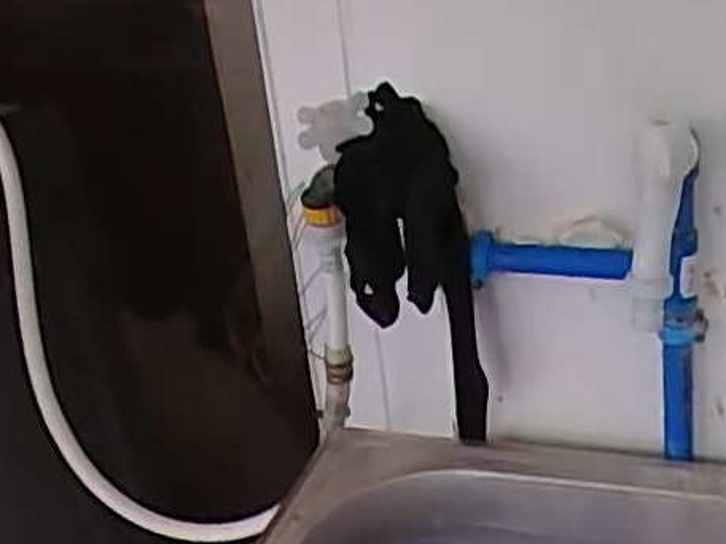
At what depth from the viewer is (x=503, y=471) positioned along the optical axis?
720 mm

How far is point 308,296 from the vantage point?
98.1 centimetres

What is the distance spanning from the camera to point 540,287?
690 millimetres

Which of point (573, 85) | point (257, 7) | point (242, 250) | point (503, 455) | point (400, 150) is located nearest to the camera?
point (400, 150)

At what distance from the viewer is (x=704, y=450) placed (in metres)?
0.710

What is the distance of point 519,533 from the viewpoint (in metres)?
0.724

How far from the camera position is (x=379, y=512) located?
72.2 centimetres

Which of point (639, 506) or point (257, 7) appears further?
point (257, 7)

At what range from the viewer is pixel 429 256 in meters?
0.698

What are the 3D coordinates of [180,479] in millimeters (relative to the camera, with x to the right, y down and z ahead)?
(-232, 265, 1313)

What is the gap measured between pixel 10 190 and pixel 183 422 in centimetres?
53.4

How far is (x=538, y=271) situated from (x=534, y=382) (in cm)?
11.3

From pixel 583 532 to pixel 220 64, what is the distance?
114.6cm

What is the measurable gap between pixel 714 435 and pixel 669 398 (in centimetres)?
4.0

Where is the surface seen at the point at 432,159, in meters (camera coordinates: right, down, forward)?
(0.046, -0.074, 0.667)

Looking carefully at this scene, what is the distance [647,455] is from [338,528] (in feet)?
0.730

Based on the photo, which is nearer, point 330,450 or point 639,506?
point 639,506

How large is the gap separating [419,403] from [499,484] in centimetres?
35.5

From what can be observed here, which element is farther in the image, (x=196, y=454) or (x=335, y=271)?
(x=196, y=454)

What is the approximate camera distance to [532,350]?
742 millimetres

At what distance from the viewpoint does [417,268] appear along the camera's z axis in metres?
0.708

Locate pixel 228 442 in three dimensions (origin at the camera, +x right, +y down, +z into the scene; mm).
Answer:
(-176, 225, 1347)

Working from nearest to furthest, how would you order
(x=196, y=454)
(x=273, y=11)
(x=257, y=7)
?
1. (x=257, y=7)
2. (x=273, y=11)
3. (x=196, y=454)
